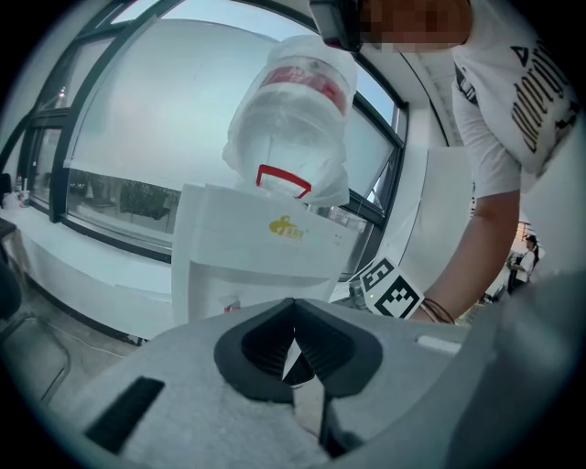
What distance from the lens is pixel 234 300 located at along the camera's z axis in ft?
0.60

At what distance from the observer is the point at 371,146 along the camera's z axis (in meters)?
1.08

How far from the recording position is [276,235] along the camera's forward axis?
19.7 centimetres

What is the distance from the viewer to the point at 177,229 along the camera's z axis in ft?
0.48

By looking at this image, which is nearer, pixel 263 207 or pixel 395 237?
pixel 263 207

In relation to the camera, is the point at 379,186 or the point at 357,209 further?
the point at 379,186

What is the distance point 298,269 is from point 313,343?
0.511 ft

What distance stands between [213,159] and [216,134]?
146 mm

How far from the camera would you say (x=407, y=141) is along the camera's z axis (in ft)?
3.47

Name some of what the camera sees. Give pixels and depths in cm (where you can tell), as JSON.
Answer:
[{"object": "window", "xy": [137, 119]}, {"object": "white water dispenser", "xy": [265, 267]}, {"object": "big upturned bottle", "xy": [293, 119], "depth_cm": 20.7}]

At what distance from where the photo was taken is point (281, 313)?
3.36 inches

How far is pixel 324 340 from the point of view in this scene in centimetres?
6.6

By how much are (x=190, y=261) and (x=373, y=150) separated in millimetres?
1544

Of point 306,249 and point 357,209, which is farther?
point 357,209

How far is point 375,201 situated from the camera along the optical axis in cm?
130.1

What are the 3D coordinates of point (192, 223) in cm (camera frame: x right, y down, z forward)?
(-12.6, -1.0, 15.1)

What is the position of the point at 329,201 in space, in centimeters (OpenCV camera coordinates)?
(8.6, -7.4, 32.0)

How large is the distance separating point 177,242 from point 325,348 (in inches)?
7.78
